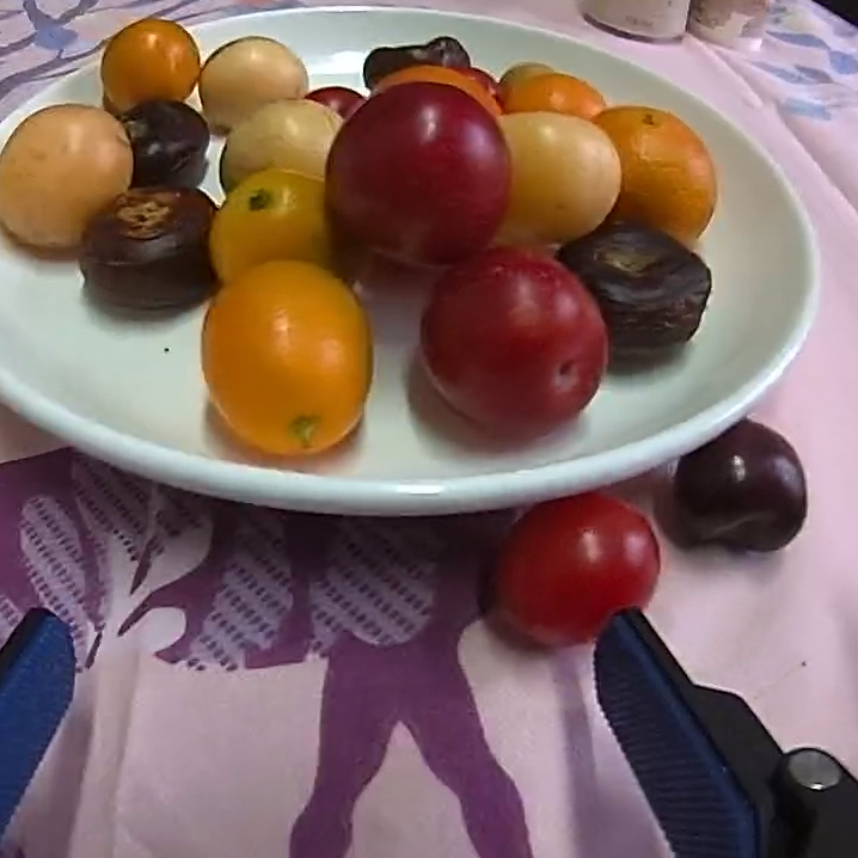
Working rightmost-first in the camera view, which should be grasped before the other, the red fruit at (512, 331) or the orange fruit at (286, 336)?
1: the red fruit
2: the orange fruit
1: the red fruit
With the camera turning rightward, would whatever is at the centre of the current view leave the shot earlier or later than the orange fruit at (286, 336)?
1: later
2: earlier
1: later
